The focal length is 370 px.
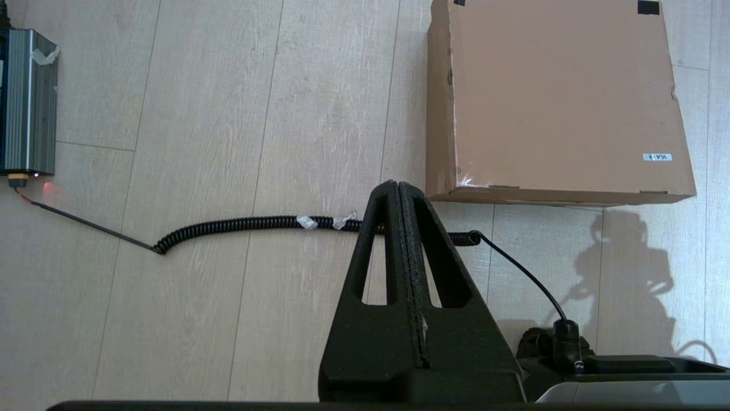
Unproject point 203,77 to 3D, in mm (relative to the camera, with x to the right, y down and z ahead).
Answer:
(-284, -236, 650)

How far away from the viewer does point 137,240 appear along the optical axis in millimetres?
624

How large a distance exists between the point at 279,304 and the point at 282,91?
0.374 m

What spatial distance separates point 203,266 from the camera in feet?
2.063

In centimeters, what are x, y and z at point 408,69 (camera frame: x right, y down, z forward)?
(8.1, -26.2, 68.2)

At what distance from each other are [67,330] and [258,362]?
31.5 cm

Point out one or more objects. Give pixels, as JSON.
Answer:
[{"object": "coiled black cable", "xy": [256, 224]}]

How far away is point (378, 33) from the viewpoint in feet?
2.238

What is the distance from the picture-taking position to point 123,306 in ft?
2.019

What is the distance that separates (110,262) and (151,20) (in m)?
0.426

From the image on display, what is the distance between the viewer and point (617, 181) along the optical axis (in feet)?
1.691

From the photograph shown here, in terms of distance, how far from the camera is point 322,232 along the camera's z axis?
645 millimetres

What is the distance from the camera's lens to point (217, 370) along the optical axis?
61.7 centimetres

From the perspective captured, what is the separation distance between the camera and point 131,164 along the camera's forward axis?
630 mm

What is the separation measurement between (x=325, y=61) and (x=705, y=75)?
0.740 meters
